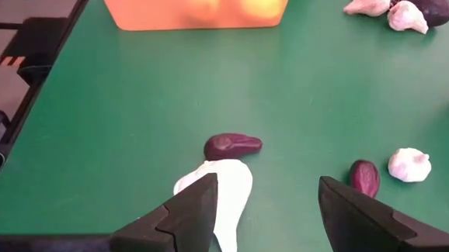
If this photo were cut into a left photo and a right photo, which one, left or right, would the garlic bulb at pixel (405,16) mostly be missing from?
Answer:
Left
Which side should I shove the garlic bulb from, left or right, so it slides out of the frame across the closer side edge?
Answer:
Left
